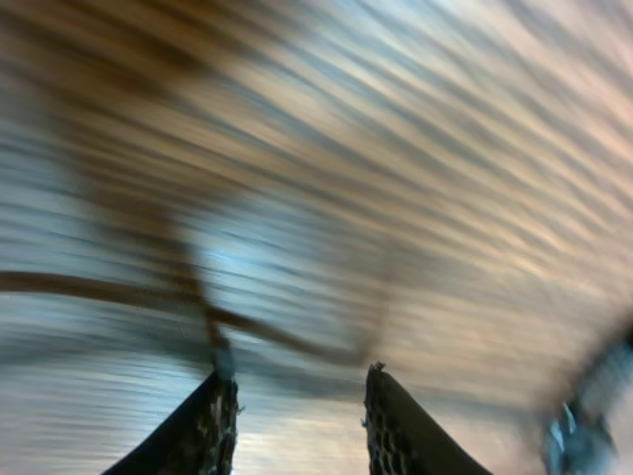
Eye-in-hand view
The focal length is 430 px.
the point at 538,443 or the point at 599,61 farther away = point at 538,443
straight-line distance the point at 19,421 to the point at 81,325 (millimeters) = 36
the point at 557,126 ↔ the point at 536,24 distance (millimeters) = 18
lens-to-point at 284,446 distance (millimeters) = 116
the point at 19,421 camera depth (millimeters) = 94
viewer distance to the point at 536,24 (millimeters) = 61
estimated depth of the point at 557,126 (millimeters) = 71
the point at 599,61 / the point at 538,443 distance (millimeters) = 119
